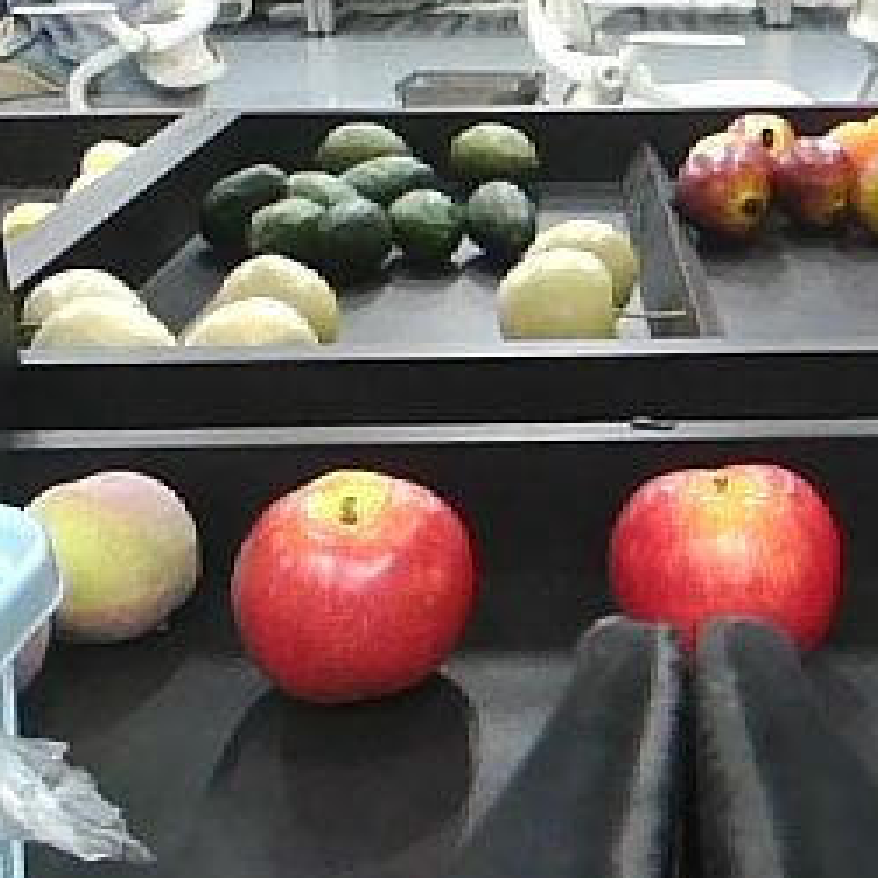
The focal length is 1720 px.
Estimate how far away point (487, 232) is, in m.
1.331
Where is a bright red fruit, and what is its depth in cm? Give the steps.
Pixel: (358, 578)
Edge pixels: (232, 585), (473, 585)
Size in pixels = 473 - 232 = 241 px
Real size ≈ 9.6 cm
Distance = focal length * real size / size in pixels = 1720 * 9.6 / 241 = 68.5 cm
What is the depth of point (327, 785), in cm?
65.7
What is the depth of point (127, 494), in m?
0.771
